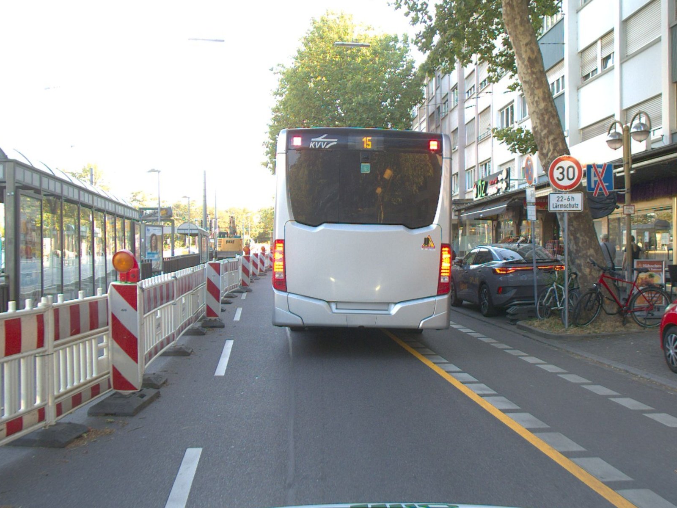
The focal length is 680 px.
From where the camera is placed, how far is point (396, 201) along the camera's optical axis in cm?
921

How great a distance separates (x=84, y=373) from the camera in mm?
6198

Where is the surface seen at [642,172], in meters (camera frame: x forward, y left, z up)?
(18.33, -8.30, 2.13)

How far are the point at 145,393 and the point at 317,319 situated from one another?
2.87 metres

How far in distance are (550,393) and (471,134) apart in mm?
36776

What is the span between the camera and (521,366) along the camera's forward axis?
9.07 meters

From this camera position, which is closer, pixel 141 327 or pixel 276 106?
pixel 141 327

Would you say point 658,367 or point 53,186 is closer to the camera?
point 658,367

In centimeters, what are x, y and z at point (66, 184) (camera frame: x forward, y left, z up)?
(1359, 531, 129)

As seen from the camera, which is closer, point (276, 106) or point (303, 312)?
point (303, 312)

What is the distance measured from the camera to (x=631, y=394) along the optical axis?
24.2ft

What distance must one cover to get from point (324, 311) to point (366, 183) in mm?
1747

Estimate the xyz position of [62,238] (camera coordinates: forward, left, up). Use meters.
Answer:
(13.39, 5.31, 0.28)

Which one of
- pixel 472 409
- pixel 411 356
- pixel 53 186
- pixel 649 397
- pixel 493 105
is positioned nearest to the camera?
pixel 472 409

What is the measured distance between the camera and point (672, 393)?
7374 mm

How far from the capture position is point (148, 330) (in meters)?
7.78

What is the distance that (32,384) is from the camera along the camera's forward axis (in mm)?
5281

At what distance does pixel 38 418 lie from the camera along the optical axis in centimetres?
529

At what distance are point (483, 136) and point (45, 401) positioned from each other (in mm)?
36267

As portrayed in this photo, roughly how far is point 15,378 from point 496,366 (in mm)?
5994

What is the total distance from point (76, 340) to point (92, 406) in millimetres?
706

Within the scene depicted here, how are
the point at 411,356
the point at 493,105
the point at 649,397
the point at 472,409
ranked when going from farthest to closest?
the point at 493,105 → the point at 411,356 → the point at 649,397 → the point at 472,409

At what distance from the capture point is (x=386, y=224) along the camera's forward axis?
922cm
